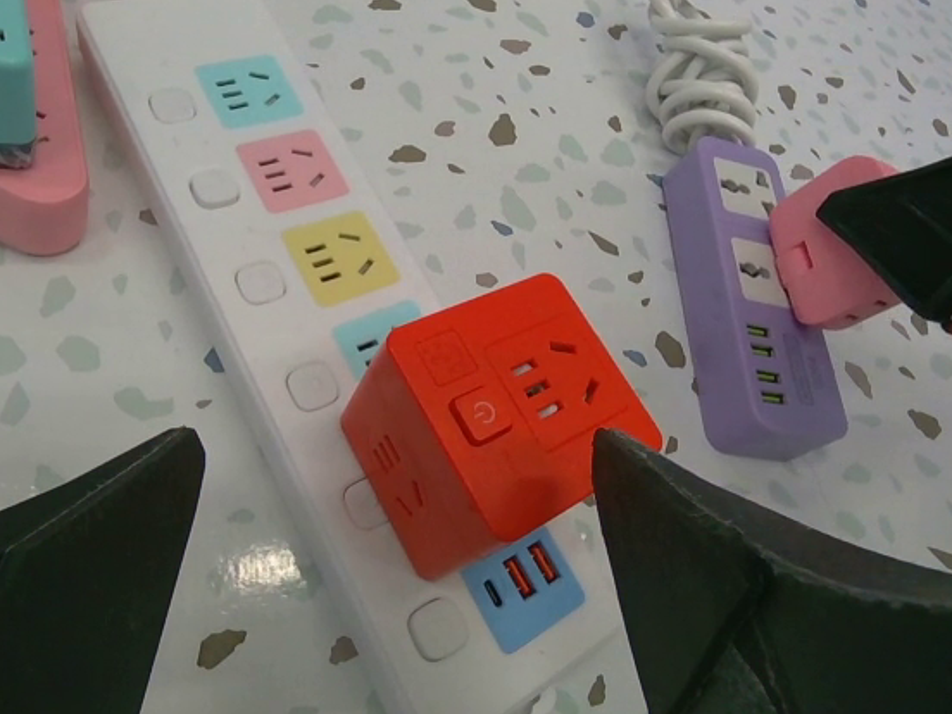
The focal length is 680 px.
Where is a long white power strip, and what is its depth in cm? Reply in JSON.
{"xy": [285, 240], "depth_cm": 24.1}
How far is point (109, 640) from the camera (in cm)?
10.6
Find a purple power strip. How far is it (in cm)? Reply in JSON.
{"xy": [771, 404], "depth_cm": 27.4}
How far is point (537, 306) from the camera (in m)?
0.18
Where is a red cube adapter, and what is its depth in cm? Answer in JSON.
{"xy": [480, 404], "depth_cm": 16.4}
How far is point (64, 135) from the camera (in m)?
0.23
